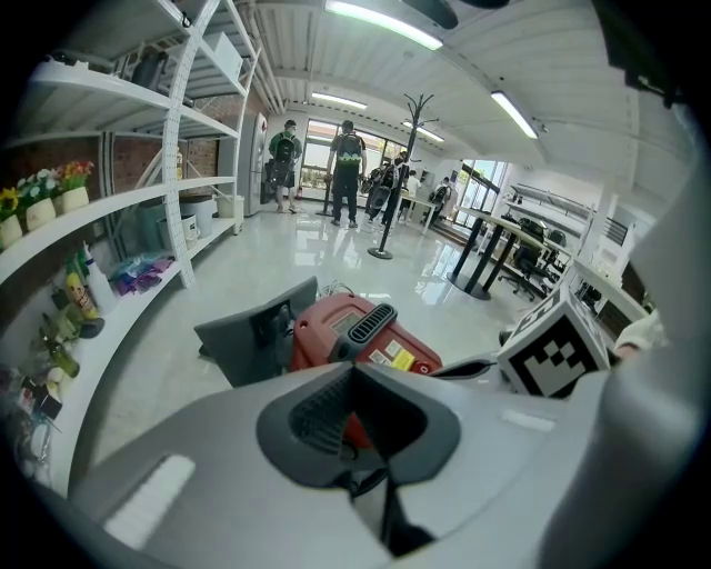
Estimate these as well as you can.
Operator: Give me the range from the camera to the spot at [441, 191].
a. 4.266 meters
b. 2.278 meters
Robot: a
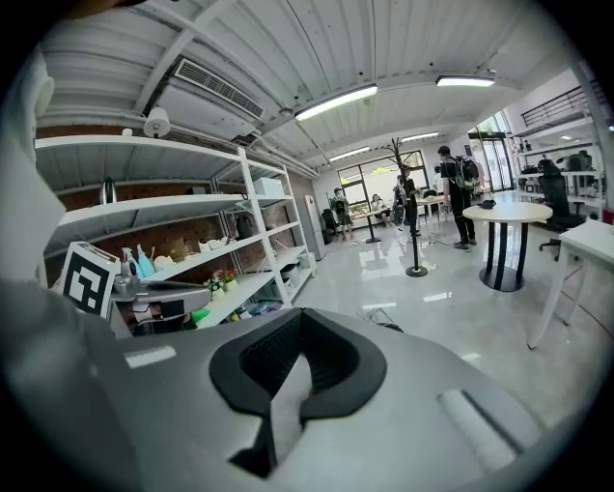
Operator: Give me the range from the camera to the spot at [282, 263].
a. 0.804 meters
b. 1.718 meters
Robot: b
